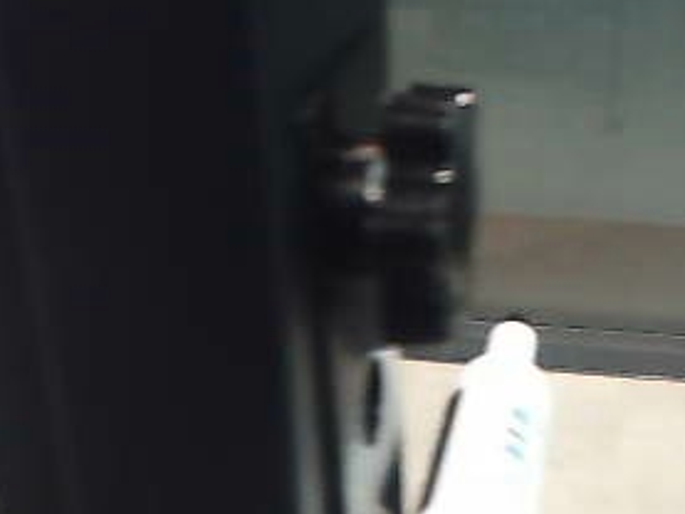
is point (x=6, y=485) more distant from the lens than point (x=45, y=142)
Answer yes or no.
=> Yes
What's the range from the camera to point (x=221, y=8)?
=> About 8.1 centimetres
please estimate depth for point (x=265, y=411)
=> About 9.4 centimetres
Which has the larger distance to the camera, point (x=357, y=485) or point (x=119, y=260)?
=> Point (x=357, y=485)
